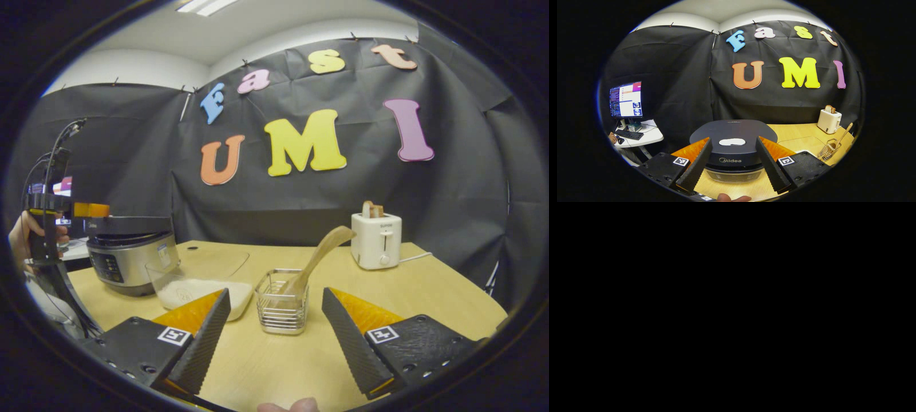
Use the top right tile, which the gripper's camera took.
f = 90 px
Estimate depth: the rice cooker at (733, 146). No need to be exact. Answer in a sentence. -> From the lens, the rice cooker at (733, 146) is about 15 cm away.
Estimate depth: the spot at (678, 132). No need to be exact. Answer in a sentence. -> From the lens, the spot at (678, 132) is about 73 cm away.
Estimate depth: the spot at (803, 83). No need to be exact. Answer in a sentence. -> From the lens, the spot at (803, 83) is about 52 cm away.
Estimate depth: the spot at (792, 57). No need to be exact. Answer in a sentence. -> From the lens, the spot at (792, 57) is about 53 cm away.
